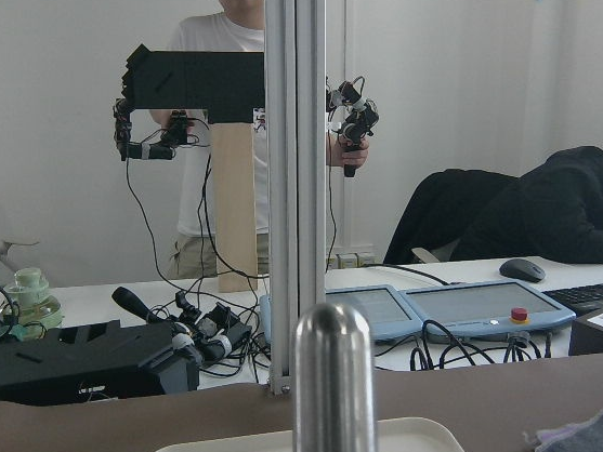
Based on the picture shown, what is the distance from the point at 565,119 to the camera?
7.370 ft

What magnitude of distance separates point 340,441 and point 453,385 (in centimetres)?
55.0

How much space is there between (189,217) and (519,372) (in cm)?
107.9

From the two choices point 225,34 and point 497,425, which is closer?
point 497,425

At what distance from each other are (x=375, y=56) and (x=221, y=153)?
5.200ft

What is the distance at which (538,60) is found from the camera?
224.7 centimetres

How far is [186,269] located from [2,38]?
147.6 centimetres

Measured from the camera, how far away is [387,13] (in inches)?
95.39

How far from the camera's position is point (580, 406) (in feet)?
1.88

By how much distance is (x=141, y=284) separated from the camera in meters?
1.25

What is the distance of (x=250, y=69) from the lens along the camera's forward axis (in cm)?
107.9

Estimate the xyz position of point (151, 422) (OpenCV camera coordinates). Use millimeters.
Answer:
(-164, 214, 551)

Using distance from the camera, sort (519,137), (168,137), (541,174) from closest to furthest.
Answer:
(168,137) < (541,174) < (519,137)

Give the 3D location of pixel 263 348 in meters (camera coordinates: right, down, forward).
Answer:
(-0.070, 0.226, 0.930)

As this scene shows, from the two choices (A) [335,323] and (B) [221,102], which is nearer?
(A) [335,323]

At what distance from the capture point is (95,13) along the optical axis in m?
2.21

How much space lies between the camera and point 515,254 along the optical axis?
158.0 cm

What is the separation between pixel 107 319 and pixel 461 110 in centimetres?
214.3

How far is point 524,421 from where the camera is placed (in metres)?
0.55

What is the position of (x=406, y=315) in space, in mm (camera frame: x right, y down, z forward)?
(204, 174, 983)

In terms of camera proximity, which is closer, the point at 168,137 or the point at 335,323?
the point at 335,323

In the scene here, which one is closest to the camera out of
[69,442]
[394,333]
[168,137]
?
[69,442]

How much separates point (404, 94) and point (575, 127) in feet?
2.60
